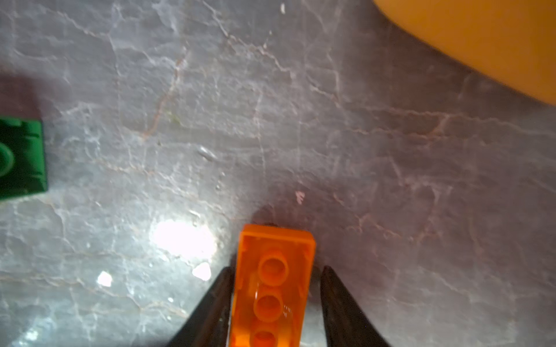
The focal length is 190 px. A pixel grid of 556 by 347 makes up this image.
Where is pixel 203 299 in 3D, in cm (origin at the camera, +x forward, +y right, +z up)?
(7.3, -2.7, -4.6)

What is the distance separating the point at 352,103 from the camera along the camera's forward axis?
91mm

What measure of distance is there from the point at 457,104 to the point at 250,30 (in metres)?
0.102

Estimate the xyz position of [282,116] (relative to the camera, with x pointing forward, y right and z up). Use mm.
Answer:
(91, 4, 22)

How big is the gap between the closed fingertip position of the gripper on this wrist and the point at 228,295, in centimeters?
2.1

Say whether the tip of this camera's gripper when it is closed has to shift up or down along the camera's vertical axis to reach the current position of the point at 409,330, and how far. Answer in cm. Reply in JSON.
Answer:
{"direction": "down", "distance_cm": 3.0}

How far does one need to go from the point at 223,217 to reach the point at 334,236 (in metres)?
0.056

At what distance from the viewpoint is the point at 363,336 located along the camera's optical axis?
0.057 meters

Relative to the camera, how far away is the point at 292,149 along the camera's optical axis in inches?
3.64

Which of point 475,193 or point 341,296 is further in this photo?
point 475,193

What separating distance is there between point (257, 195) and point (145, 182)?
53 millimetres

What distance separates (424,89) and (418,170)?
3.6cm

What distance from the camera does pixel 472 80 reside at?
0.091 meters

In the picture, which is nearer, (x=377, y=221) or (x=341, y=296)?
(x=341, y=296)

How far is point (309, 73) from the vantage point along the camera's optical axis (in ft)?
0.293

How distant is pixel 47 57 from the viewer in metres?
0.086

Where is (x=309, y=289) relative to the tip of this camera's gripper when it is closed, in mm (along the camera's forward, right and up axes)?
(5, 19, -8)

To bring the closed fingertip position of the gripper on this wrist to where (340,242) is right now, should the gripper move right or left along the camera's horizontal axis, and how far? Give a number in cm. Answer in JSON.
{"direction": "right", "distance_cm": 3.4}

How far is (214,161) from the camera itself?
9.2cm

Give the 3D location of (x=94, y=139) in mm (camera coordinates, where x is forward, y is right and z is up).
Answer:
(90, -83, 12)

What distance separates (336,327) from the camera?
7.5 cm

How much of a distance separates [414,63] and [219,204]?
0.361 ft

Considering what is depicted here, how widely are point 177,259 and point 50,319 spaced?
7.1cm

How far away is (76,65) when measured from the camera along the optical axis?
0.285 ft

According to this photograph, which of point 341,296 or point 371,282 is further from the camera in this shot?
point 371,282
